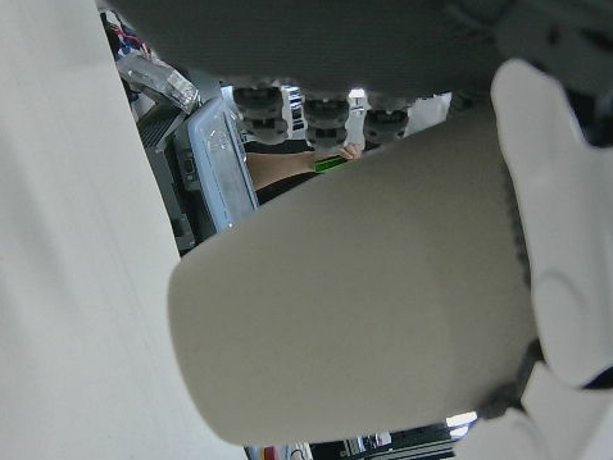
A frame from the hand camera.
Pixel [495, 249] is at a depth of 4 inches.
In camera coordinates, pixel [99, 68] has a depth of 18 inches.
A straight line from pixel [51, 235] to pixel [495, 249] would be 11 inches long.
